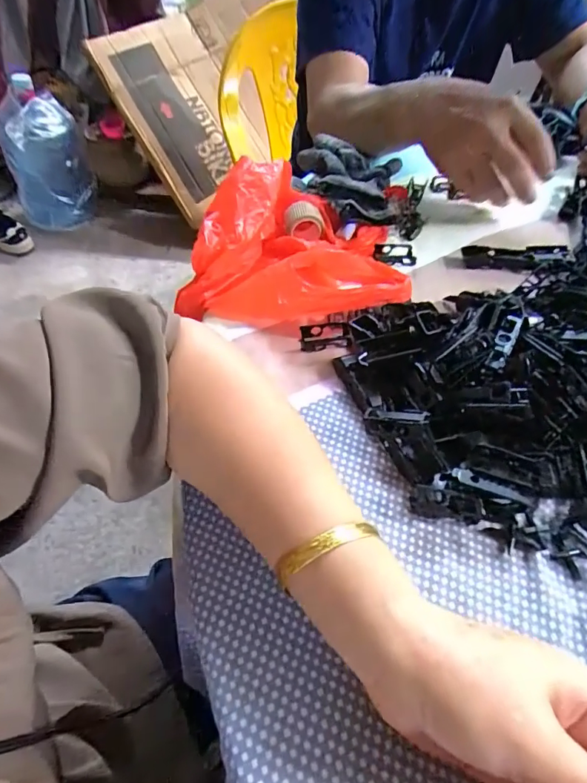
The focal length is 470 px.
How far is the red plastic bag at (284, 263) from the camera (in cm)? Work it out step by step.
Edges: (177, 292), (411, 292)
True span ≈ 20.2 cm
Span in pixels = 411 − 177 = 234 px
Depth = focal length × true span / span in pixels = 470 × 20.2 / 234 = 40.6 cm
